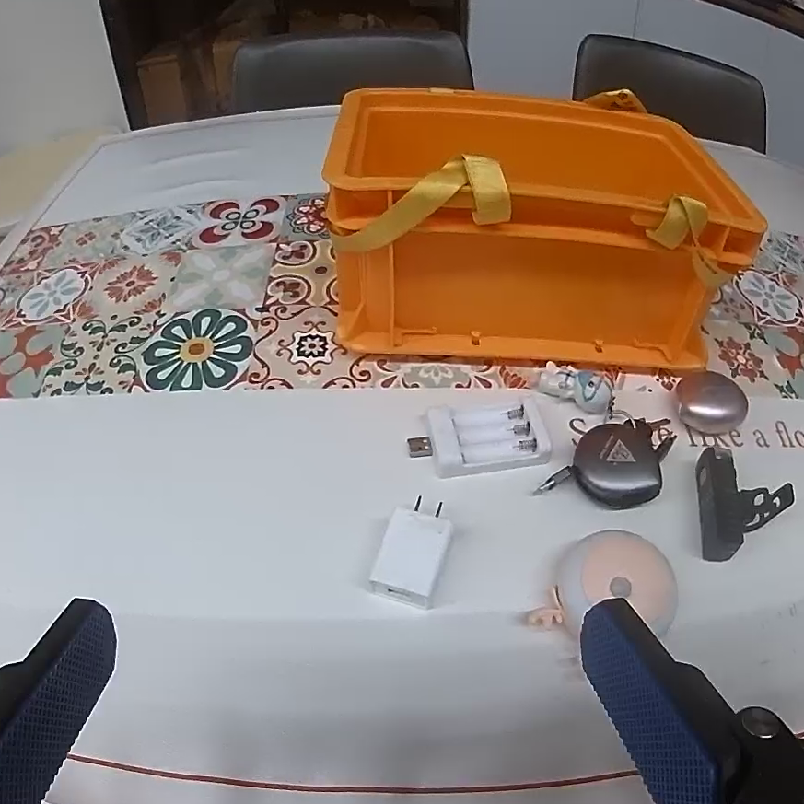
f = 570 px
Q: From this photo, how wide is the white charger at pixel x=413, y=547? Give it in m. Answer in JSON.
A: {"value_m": 0.035}
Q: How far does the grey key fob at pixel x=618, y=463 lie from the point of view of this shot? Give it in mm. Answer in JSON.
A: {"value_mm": 315}
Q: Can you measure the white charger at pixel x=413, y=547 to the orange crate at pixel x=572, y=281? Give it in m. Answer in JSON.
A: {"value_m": 0.208}
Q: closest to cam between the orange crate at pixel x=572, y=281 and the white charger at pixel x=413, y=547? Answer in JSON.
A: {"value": "white charger"}
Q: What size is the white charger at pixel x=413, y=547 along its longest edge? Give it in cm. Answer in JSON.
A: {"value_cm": 4.9}
